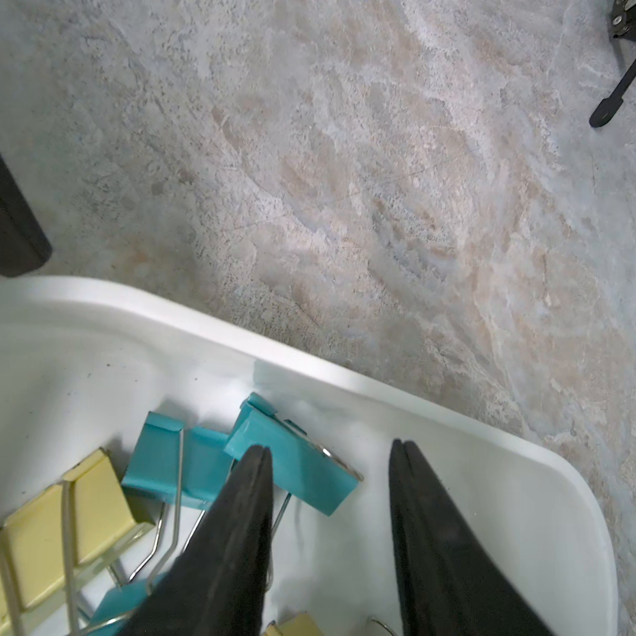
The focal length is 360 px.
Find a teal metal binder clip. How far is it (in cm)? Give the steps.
Position in the image: (312, 473)
Endpoints: (236, 419), (341, 501)
Span in the image = sqrt((341 - 236)^2 + (501 - 419)^2) = 133 px
True span: about 5.1 cm
Distance = focal length * true span / span in the image = 360 * 5.1 / 133 = 13.8 cm
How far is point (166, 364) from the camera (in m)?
0.15
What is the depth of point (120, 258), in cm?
14.7
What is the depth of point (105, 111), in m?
0.16
